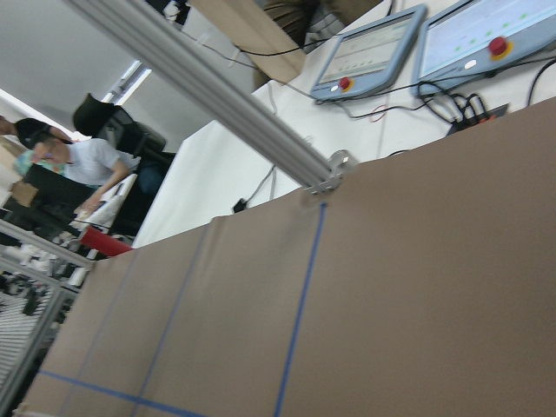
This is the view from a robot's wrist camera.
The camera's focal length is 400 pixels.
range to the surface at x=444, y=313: 413 mm
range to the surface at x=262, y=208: 747 mm
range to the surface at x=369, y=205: 562 mm
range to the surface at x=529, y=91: 572 mm
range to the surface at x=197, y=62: 499 mm
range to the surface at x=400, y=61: 810 mm
